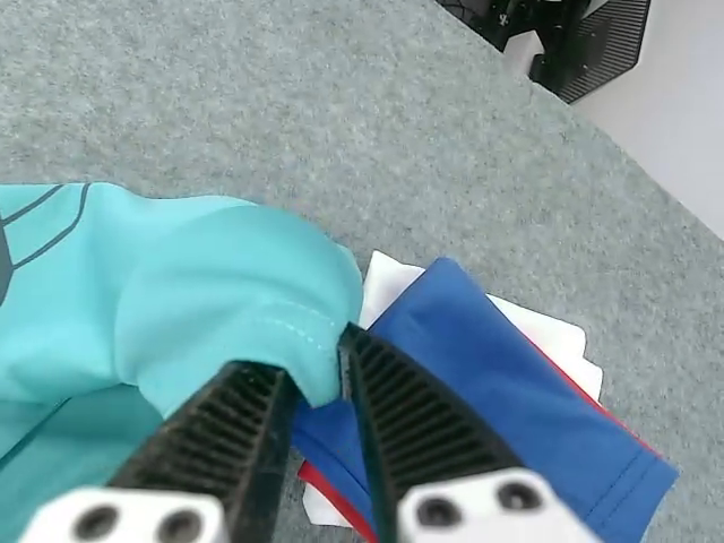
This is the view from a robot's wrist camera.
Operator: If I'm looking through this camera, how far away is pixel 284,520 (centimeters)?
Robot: 26.6 cm.
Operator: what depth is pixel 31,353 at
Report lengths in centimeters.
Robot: 17.5 cm.
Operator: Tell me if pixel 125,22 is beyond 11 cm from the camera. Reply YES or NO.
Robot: YES.
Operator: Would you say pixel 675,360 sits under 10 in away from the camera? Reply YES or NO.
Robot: NO.
